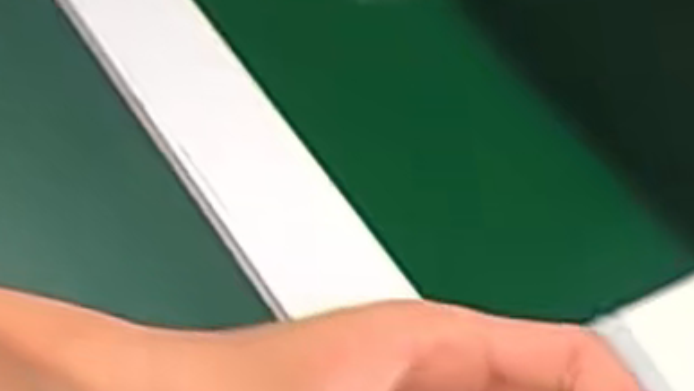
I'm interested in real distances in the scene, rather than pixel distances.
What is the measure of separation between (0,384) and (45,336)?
1.7cm

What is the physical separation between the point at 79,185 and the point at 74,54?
51 millimetres

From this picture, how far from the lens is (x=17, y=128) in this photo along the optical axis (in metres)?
0.508

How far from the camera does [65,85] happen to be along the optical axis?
51.2cm

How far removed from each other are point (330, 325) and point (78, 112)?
18.6 cm

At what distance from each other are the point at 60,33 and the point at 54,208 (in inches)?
2.70

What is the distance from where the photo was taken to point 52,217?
499 millimetres

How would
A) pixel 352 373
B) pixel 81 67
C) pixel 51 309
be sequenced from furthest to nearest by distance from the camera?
1. pixel 81 67
2. pixel 51 309
3. pixel 352 373

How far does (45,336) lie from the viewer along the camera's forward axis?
0.373 meters

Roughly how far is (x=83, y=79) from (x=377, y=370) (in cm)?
21.6

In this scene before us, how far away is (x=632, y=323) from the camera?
425 millimetres

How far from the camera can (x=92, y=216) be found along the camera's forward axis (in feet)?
1.636

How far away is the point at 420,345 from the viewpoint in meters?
0.353

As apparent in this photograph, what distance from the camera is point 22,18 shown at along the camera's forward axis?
1.710 feet

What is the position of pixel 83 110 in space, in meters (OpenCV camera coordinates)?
(-0.095, -0.031, 0.509)

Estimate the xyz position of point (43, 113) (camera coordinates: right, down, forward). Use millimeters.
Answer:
(-109, -30, 510)

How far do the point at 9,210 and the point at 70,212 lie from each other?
0.072ft

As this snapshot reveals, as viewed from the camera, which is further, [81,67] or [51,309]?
[81,67]

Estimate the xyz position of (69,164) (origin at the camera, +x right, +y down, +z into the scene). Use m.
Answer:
(-0.099, -0.011, 0.504)

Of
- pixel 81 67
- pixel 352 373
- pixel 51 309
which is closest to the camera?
pixel 352 373

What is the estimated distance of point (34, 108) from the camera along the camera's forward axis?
1.671ft
